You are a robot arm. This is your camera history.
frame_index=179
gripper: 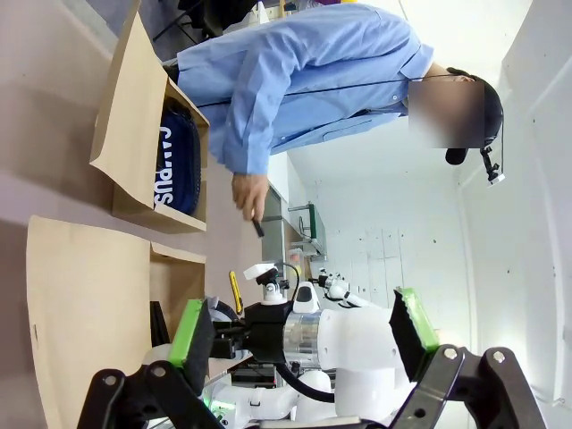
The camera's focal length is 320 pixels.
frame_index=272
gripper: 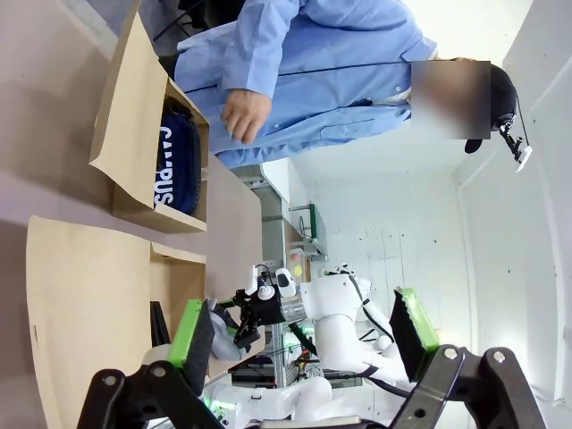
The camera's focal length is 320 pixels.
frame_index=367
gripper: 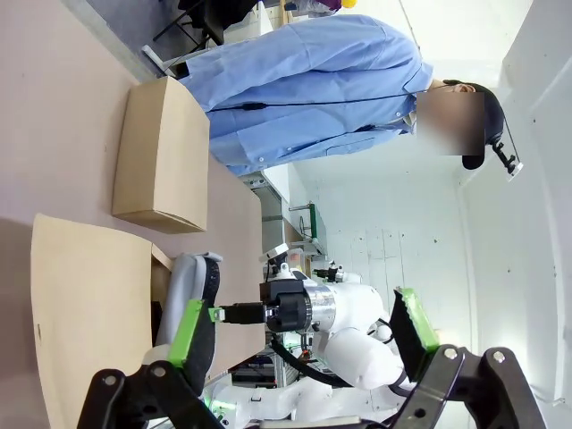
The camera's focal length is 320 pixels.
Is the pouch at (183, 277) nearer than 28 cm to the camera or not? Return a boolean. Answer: false
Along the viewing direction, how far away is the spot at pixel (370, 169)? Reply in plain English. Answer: The distance from the camera to the spot at pixel (370, 169) comes out to 361 cm.
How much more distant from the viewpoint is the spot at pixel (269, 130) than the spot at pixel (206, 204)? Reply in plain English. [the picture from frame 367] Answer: Behind the spot at pixel (206, 204), at a greater camera distance, sits the spot at pixel (269, 130), by 20 cm.
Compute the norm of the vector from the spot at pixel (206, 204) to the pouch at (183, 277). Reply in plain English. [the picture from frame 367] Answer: As the crow flies, the spot at pixel (206, 204) to the pouch at (183, 277) is 17 cm.
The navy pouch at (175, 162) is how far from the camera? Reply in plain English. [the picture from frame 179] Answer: The navy pouch at (175, 162) lies at roughly 56 cm from the camera.
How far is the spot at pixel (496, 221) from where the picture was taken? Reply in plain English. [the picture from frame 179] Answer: Seen from the camera, the spot at pixel (496, 221) lies at a depth of 269 cm.
